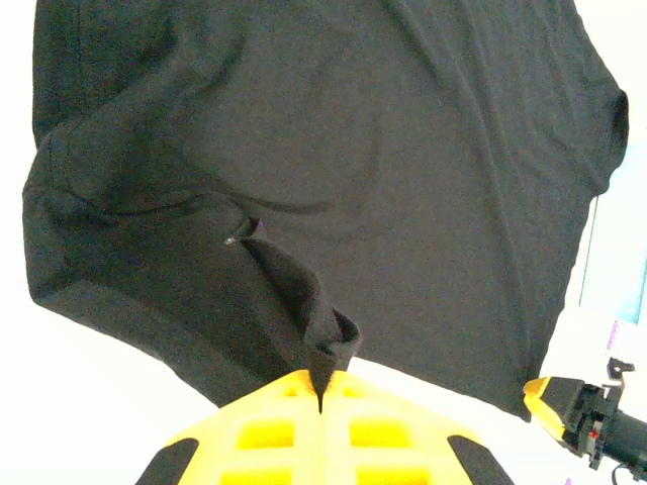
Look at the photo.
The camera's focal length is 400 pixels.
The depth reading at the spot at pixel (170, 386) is 256 millimetres.
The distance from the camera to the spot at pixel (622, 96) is 597 millimetres.
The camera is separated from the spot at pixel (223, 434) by 64 millimetres.
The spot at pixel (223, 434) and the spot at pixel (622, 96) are 760 millimetres apart.
